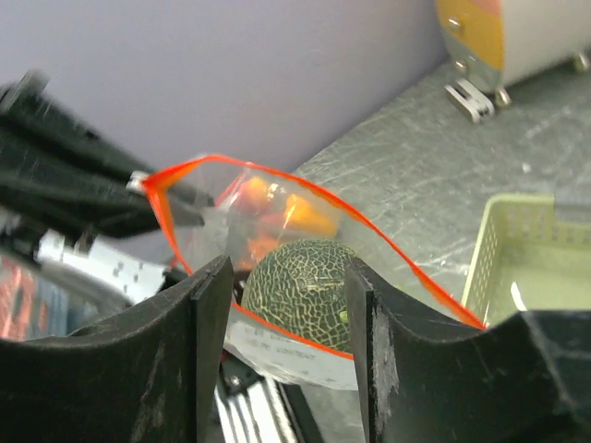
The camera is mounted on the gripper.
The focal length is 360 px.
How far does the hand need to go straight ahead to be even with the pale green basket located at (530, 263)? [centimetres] Approx. 15.3 cm.
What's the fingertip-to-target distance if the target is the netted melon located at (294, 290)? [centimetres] Approx. 4.6 cm.
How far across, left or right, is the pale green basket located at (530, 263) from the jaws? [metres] Right 0.277 m.
